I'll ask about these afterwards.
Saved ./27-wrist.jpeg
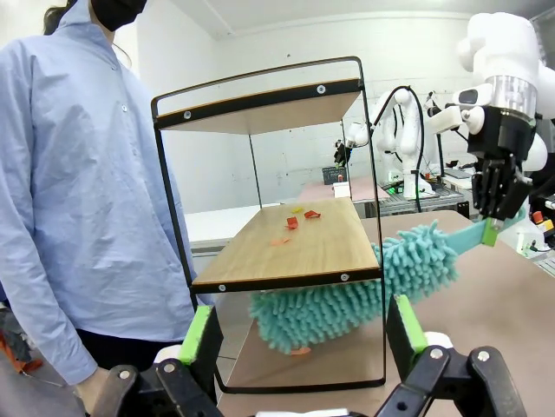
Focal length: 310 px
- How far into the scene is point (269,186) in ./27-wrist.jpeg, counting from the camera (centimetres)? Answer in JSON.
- {"result_cm": 358.8}
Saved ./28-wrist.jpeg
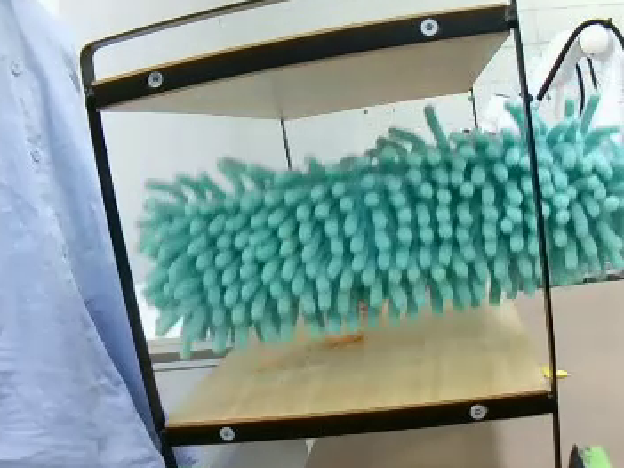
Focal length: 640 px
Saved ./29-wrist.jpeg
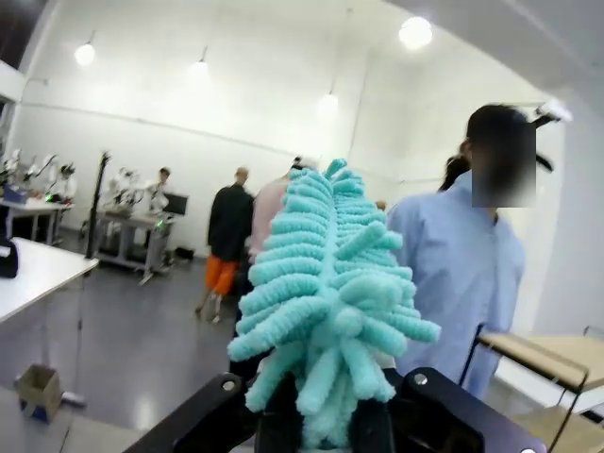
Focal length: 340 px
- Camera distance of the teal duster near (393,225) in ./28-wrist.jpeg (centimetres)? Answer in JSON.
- {"result_cm": 32.9}
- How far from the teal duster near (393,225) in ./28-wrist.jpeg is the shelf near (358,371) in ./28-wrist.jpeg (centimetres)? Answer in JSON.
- {"result_cm": 9.5}
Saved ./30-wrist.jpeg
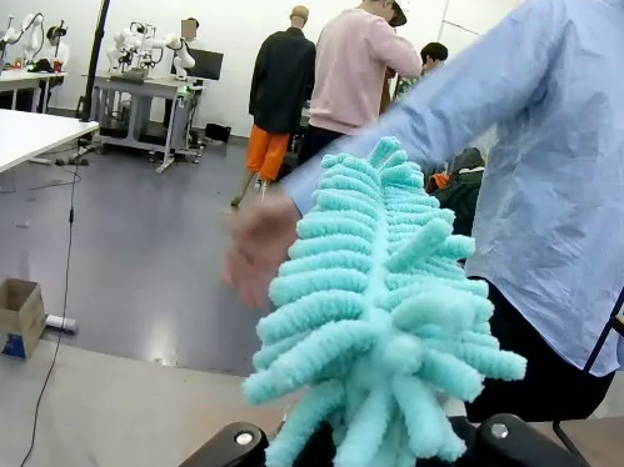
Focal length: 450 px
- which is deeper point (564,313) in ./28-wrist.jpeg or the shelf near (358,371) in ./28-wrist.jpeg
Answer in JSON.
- {"result": "point (564,313) in ./28-wrist.jpeg"}
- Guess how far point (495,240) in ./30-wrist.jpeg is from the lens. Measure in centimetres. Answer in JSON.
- {"result_cm": 66.5}
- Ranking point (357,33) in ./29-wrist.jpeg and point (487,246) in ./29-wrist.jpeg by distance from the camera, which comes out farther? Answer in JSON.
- {"result": "point (357,33) in ./29-wrist.jpeg"}
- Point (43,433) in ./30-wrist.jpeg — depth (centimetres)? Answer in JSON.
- {"result_cm": 120.5}
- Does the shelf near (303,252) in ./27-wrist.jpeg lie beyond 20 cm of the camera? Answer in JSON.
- {"result": true}
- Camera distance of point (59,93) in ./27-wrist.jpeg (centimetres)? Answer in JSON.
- {"result_cm": 35.7}
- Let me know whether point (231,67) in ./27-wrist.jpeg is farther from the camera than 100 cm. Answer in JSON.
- {"result": true}
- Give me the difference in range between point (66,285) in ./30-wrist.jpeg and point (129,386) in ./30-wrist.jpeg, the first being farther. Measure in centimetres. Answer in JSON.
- {"result_cm": 55.2}
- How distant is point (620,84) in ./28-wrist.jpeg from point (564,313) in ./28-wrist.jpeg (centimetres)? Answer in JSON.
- {"result_cm": 116.3}
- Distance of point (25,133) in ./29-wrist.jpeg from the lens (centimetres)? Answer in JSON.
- {"result_cm": 516.7}
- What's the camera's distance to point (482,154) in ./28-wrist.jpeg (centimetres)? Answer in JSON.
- {"result_cm": 32.7}
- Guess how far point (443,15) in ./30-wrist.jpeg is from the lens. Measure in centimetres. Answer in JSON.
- {"result_cm": 561.6}
